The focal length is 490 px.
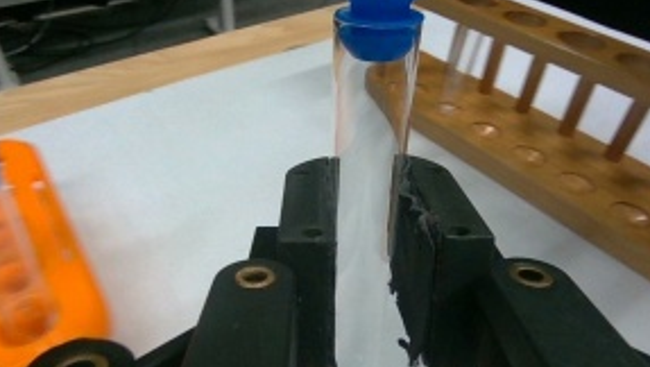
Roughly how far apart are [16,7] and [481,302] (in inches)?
84.02

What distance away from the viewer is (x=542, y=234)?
0.255m

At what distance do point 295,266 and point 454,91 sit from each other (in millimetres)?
278

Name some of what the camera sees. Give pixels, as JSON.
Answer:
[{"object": "clear test tube", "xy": [372, 82]}]

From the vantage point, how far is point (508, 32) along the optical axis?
0.803 feet

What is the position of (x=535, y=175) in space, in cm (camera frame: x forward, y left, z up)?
(26.9, -11.4, 0.4)

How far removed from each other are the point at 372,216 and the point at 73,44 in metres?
1.917

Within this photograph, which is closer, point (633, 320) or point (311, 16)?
point (633, 320)

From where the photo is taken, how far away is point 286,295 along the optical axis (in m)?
0.068

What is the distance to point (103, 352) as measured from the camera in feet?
0.200

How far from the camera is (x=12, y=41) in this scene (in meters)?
1.673

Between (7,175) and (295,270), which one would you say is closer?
(295,270)

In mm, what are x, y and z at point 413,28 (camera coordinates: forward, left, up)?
(65, -12, 20)

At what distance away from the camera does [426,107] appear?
316 millimetres

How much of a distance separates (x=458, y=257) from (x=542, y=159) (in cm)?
23.2

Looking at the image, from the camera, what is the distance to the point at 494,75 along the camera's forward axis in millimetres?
325

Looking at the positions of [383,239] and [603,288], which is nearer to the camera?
[383,239]

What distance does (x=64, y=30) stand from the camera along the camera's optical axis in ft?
5.816
